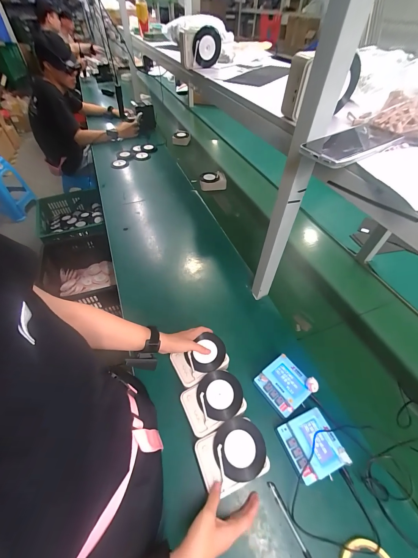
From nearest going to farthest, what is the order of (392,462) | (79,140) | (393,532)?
1. (393,532)
2. (392,462)
3. (79,140)

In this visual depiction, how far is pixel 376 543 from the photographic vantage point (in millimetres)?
404

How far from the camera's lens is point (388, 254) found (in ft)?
2.97

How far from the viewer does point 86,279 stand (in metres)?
1.49

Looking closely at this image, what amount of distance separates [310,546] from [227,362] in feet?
1.10

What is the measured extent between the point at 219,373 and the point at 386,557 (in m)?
0.40

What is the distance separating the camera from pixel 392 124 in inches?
15.78

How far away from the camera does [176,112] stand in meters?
2.29

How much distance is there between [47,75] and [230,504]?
2.23 m

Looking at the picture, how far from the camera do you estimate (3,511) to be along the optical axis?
0.523 feet

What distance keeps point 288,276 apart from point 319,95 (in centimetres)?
87.0

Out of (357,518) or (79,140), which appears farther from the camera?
(79,140)

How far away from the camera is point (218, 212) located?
3.501ft

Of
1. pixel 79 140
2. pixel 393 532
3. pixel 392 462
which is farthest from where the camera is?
pixel 79 140

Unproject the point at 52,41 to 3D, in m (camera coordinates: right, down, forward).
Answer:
(-0.866, -1.318, 1.302)

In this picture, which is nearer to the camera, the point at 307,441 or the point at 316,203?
the point at 307,441

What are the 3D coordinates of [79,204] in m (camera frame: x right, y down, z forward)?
(-0.997, -0.571, 1.808)

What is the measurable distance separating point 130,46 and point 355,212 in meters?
1.79

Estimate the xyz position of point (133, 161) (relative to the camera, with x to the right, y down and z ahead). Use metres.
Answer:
(-0.454, -0.710, 1.414)

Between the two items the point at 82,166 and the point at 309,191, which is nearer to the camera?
the point at 309,191

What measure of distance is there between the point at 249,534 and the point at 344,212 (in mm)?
1252

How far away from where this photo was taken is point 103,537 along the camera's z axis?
304 mm

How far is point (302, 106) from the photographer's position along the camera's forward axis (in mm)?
389
